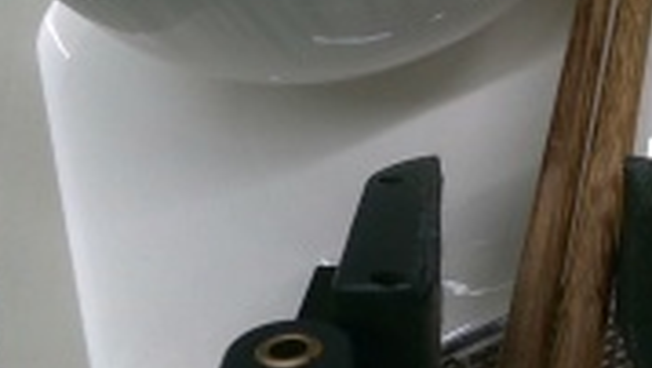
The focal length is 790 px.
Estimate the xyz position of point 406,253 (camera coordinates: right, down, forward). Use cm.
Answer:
(0.8, 0.7, 8.1)

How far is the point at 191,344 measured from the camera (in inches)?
5.84

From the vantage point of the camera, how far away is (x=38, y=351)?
0.487 feet

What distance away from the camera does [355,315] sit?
76 mm

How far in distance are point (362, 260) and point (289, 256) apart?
6.9 cm

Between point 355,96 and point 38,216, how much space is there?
0.068 m

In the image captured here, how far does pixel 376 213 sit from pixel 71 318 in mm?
89

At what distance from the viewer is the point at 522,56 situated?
0.493 feet

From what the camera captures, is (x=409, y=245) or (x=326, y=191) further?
(x=326, y=191)

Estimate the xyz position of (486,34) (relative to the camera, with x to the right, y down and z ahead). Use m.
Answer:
(0.032, -0.030, 0.156)

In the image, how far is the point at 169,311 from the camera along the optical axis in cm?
15.3

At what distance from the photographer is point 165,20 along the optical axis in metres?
0.111

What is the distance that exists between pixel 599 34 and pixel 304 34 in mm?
45

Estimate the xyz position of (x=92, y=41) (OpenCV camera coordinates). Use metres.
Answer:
(-0.054, -0.034, 0.199)

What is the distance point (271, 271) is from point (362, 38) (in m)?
0.054

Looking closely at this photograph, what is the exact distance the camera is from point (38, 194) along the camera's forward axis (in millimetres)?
173

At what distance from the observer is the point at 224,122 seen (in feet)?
0.561

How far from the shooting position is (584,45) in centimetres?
11.6
